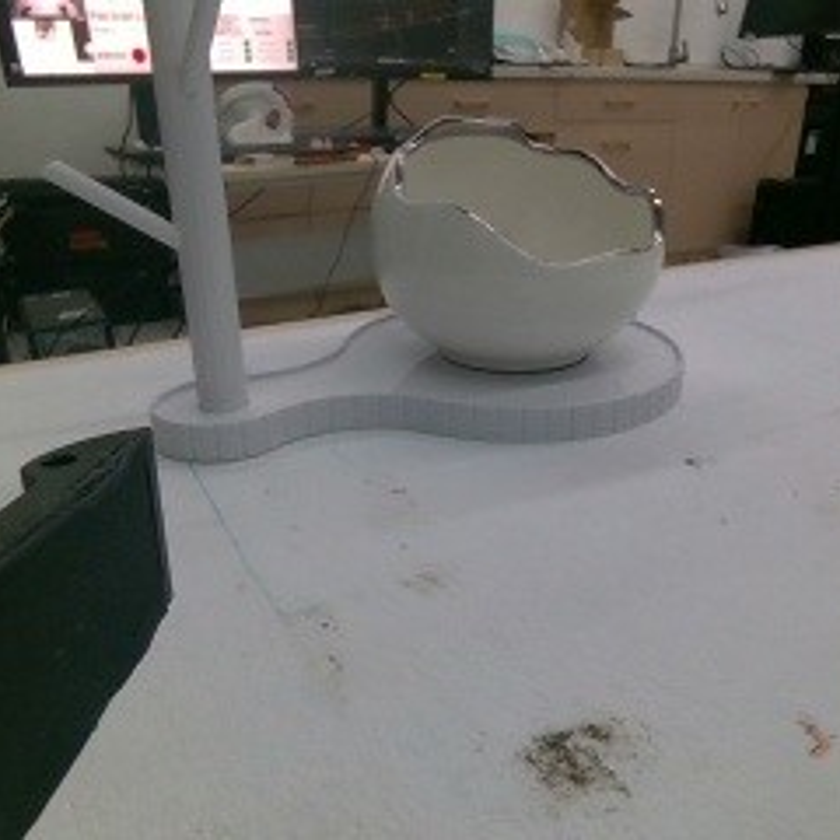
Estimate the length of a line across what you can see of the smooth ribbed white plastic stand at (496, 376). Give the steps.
Real size ≈ 23.4 cm
Edge pixels: (161, 397), (682, 365)
Size in the image = √((682 − 161)² + (397 − 365)²) = 522 px
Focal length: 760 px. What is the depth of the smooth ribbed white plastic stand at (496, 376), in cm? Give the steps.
Distance = focal length × real size ÷ size in the image = 760 × 23.4 ÷ 522 = 34.1 cm
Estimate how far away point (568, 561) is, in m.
0.232
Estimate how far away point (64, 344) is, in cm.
149.5
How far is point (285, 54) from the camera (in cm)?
170.2
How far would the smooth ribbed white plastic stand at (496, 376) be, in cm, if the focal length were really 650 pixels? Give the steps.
Distance = focal length × real size ÷ size in the image = 650 × 23.4 ÷ 522 = 29.1 cm
